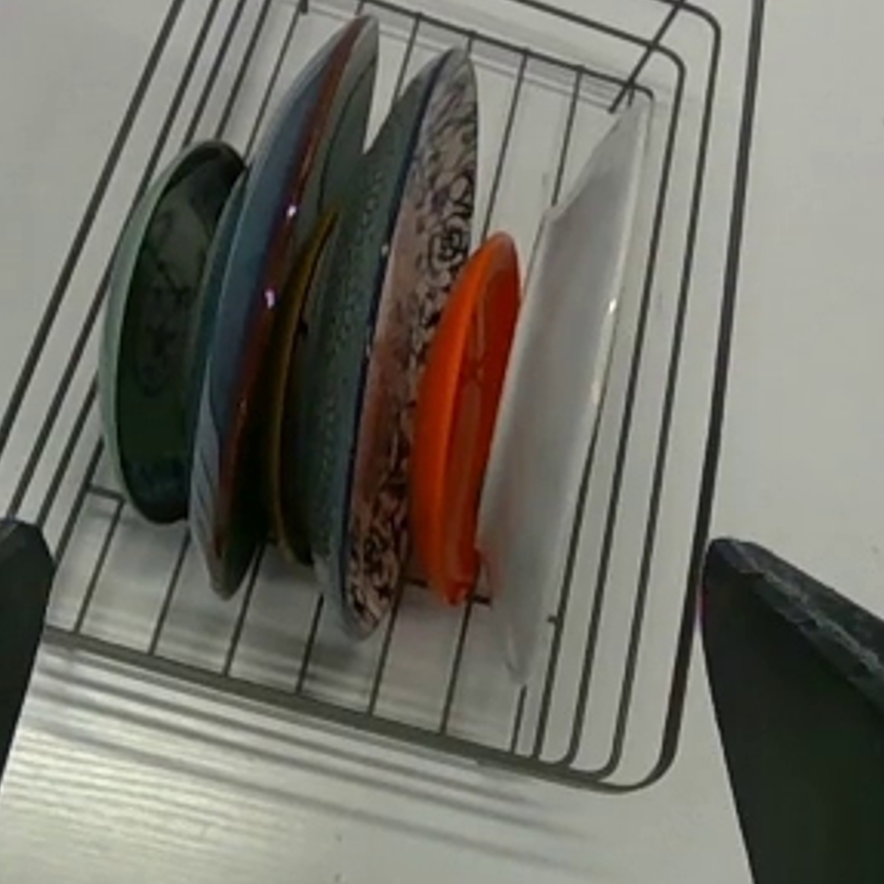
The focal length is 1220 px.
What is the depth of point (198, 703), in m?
0.492
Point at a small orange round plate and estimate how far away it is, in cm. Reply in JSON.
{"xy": [460, 392], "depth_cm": 42.2}
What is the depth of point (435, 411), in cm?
41.7
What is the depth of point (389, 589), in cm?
43.4
